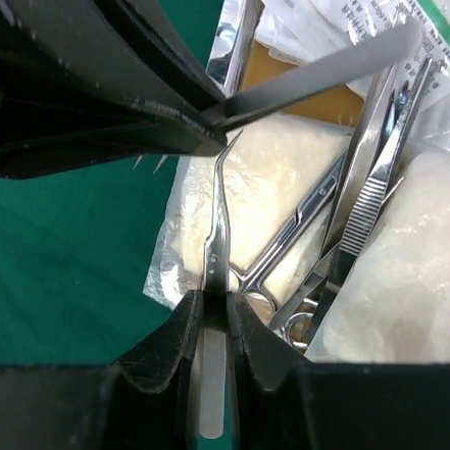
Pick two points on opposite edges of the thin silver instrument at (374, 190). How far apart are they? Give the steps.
Physical span ≈ 13.9 cm
Opposite edges: (308, 343), (432, 58)
Span in pixels = √((432 - 308)² + (343 - 58)²) = 311 px
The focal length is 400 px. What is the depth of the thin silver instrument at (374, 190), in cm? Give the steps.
Distance = focal length × physical span / span in pixels = 400 × 13.9 / 311 = 17.9 cm
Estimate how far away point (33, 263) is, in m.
0.32
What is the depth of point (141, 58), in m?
0.11
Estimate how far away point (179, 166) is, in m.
0.22
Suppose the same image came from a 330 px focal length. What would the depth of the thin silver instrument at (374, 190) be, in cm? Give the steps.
Distance = focal length × physical span / span in pixels = 330 × 13.9 / 311 = 14.7 cm
